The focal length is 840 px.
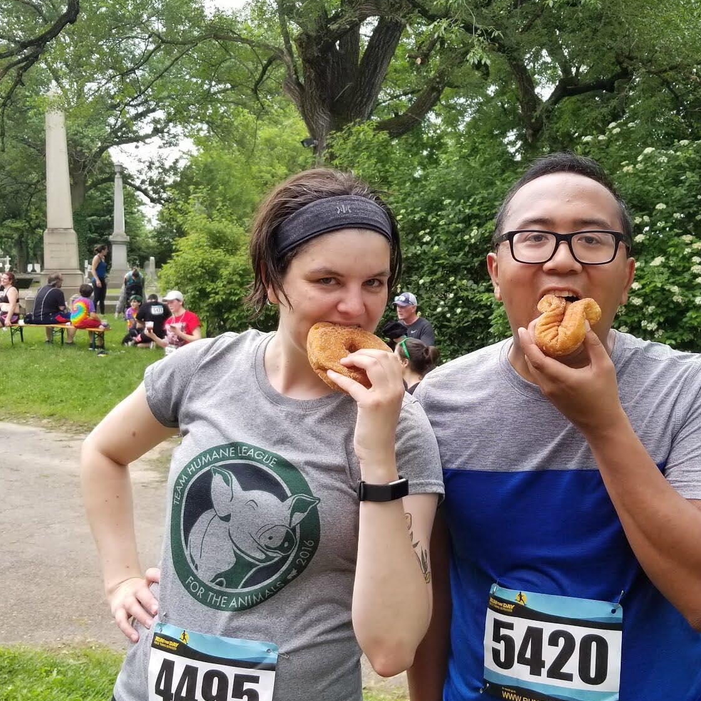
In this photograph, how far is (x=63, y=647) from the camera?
4639mm

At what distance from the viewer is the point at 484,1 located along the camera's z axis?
8.85 m

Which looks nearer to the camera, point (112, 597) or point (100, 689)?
point (112, 597)

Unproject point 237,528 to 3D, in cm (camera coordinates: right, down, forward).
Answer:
(-20, 32, 156)

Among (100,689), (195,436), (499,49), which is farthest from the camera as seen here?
(499,49)

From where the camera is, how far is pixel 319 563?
1540mm

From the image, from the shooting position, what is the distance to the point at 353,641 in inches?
62.7

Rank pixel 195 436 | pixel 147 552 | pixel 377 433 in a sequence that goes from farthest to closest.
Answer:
pixel 147 552, pixel 195 436, pixel 377 433

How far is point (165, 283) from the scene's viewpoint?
45.3 ft

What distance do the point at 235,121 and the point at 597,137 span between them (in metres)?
8.91

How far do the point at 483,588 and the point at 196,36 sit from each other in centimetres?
1352

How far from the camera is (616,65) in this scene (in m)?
9.51

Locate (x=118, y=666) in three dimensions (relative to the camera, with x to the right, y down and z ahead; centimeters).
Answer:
(-115, 158, 438)

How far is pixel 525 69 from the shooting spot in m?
10.5

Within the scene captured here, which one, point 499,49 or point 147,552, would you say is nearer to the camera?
point 147,552

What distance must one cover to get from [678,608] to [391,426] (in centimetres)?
56

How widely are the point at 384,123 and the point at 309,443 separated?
37.2 ft

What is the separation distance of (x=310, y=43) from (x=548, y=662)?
11074 millimetres

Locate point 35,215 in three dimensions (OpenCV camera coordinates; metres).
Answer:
(-9.26, -4.02, 26.08)

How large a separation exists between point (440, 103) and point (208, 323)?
4940 mm

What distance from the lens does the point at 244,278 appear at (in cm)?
1297

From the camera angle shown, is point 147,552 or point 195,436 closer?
point 195,436

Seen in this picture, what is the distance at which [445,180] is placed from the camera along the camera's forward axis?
10.6 m
